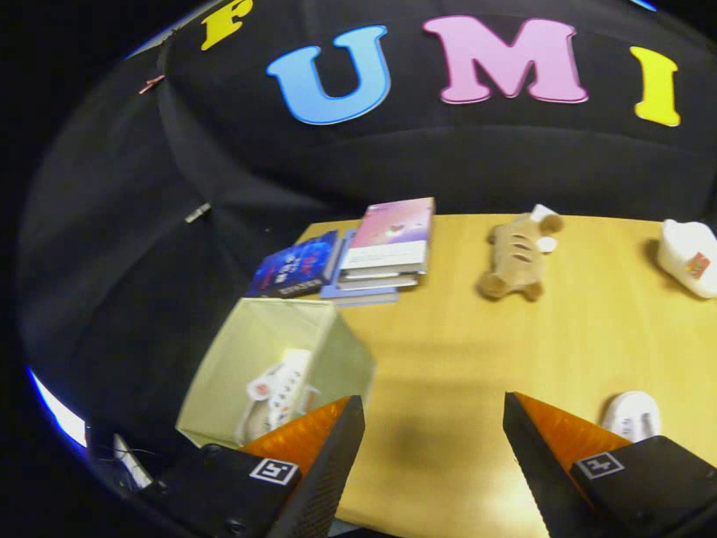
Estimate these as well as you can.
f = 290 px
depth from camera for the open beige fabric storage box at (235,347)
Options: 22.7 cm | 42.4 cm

42.4 cm

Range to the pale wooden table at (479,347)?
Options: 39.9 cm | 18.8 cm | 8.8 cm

39.9 cm

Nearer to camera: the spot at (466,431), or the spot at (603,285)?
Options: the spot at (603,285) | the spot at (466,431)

the spot at (466,431)

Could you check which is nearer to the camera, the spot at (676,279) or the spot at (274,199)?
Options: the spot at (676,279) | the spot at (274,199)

the spot at (676,279)

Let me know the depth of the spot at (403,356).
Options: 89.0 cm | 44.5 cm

44.5 cm

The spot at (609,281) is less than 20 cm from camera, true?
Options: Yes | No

No

